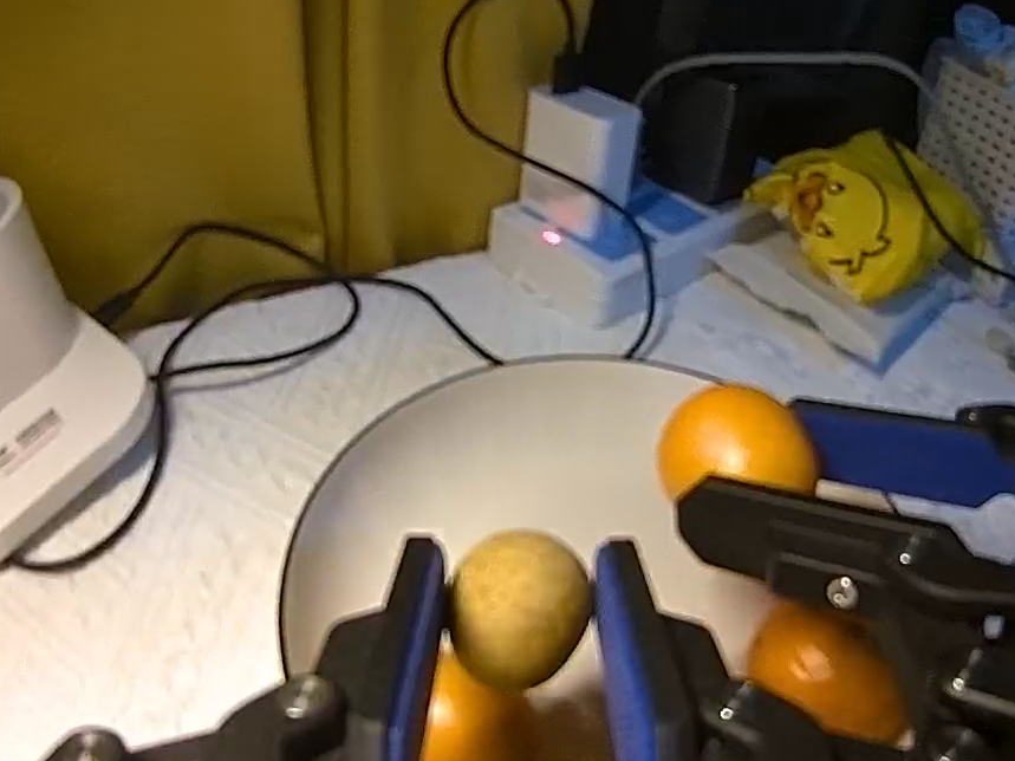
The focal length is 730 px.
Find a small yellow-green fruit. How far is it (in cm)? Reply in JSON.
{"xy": [521, 610], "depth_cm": 11.1}
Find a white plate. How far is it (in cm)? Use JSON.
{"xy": [474, 424], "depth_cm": 22.2}
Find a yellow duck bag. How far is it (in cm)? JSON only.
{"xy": [864, 223], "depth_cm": 29.7}
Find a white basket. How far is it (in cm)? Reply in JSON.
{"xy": [1006, 141], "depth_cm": 34.9}
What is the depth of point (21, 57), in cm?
17.9
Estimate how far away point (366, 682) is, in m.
0.085
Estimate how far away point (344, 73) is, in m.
0.256
